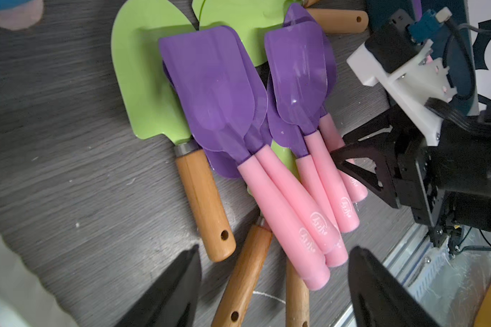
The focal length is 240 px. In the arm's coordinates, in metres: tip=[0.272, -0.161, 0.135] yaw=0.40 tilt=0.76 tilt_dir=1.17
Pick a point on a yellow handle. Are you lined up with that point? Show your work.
Yellow handle: at (191, 164)
Going straight down, the gripper lands at: (196, 207)
Offset right in the picture ≈ -0.003 m
Offset up in the picture ≈ 0.028 m
Picture right, in the arm's axes = (cos(yaw), sin(yaw)) = (cos(0.40), sin(0.40)) = (0.921, 0.389)
Picture up, in the arm's axes = (-sin(yaw), cos(yaw)) = (-0.389, 0.921)
Move = offset right × picture right + offset up × picture up = -0.003 × (0.921, 0.389) + 0.028 × (-0.389, 0.921) = (-0.014, 0.025) m
Goal = tip + move = (0.272, -0.161) + (-0.014, 0.025) = (0.258, -0.136) m
Length of the move = √((-0.014)² + 0.025²) = 0.029 m
Lined up (within 0.02 m)? 0.029 ≥ 0.02, so no
